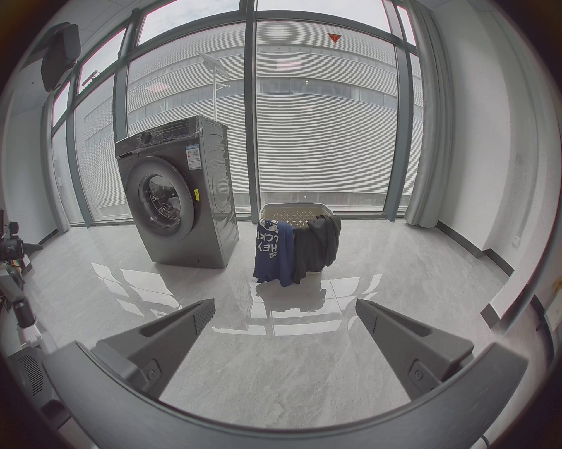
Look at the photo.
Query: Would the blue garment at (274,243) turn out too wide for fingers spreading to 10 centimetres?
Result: Yes.
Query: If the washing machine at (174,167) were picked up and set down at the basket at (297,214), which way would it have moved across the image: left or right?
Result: Right.
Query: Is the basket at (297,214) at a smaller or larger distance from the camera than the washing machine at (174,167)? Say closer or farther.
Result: Farther.
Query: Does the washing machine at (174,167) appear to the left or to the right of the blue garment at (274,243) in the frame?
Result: Left.
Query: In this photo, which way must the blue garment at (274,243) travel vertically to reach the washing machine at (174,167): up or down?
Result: Up.
